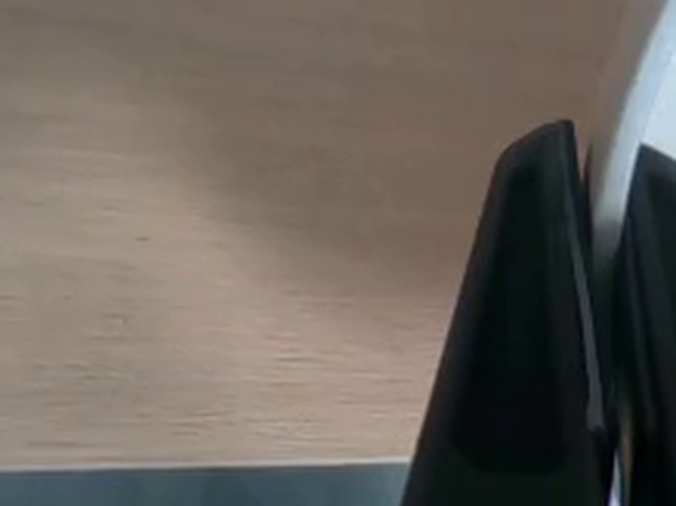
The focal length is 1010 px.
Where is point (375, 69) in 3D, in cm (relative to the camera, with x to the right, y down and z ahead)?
(0.8, -3.6, 19.4)

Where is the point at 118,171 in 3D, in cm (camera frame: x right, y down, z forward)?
(-3.5, -1.4, 17.6)

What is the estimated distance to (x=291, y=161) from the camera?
7.34 inches

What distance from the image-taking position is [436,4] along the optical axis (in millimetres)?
201

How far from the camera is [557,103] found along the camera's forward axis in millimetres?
207

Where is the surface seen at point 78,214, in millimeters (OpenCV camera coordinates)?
(-41, -7, 173)

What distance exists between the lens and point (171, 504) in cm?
94.6

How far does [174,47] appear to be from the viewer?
0.599 ft

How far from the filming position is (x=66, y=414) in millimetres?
168

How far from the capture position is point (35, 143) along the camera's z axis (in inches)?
6.80

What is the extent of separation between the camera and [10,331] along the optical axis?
16.8 centimetres

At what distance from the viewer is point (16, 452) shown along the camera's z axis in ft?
0.54
